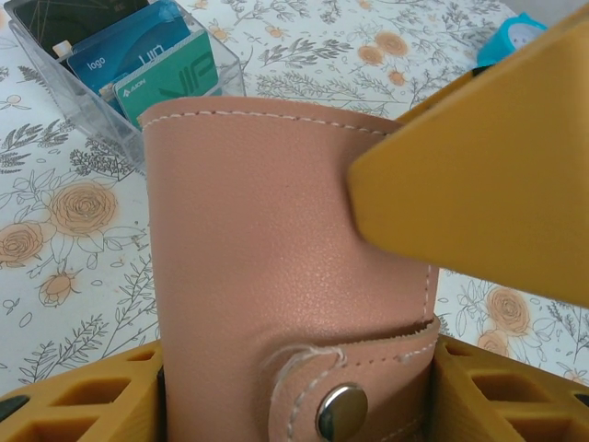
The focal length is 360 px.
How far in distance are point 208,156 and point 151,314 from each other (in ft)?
0.604

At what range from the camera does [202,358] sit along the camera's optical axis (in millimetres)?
68

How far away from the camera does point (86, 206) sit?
9.47 inches

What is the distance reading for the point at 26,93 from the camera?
266mm

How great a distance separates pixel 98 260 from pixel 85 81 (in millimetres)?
112

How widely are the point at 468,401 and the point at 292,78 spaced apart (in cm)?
32.9

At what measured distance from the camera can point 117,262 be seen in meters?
0.230

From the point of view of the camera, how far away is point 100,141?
10.21 inches

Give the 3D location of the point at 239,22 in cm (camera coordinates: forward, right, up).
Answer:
(36.1, -5.1, 19.9)

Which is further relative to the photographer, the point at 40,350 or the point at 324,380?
the point at 40,350

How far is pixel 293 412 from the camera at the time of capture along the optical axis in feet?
0.201

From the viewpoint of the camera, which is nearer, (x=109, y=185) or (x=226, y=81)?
(x=109, y=185)

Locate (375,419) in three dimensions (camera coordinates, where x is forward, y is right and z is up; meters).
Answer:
(0.069, 0.016, -0.038)

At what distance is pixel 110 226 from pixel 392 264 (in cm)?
21.7

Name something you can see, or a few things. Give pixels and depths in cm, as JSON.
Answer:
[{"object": "card holder", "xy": [275, 239], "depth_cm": 6.6}]

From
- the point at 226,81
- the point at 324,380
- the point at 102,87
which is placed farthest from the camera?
the point at 226,81

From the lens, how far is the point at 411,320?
0.077 m

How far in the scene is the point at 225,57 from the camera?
291mm
